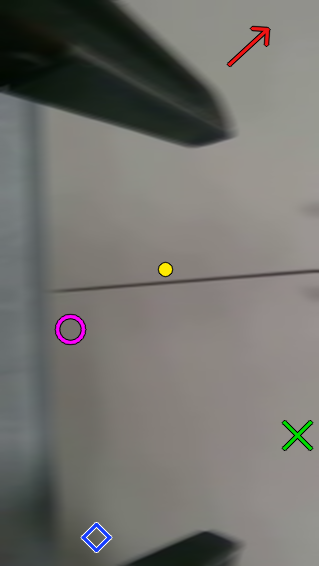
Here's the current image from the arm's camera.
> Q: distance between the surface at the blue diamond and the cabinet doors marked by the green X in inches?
13.6
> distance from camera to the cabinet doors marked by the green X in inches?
19.9
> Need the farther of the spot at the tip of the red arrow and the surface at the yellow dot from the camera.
surface at the yellow dot
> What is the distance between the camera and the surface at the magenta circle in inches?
29.0
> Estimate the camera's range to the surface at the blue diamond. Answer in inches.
27.5
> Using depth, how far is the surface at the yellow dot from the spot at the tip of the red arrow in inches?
10.6
